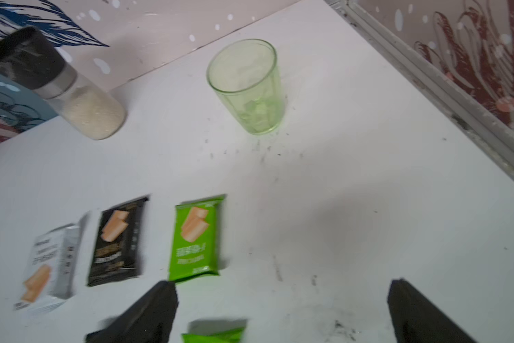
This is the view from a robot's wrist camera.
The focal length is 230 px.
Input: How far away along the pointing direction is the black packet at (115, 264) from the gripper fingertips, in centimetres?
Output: 9.4 centimetres
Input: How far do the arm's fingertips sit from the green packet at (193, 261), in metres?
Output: 0.142 metres
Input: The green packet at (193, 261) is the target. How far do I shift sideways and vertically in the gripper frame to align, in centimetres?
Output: Left: 7.9 centimetres, down: 8.2 centimetres
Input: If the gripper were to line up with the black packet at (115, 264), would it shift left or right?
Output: Left
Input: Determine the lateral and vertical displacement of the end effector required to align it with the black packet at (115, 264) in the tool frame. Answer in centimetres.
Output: Left: 16.1 centimetres, down: 9.7 centimetres
